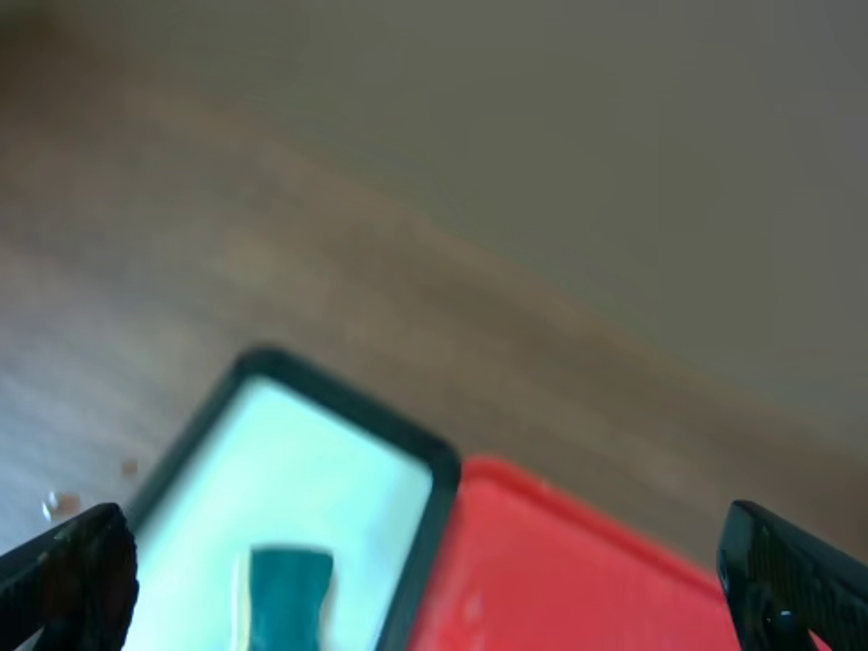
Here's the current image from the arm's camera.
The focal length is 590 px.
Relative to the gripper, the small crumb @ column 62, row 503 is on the left.
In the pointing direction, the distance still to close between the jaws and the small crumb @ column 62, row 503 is 7.9 in.
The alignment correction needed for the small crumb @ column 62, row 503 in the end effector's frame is 8.8 in to the left and 7.2 in down.
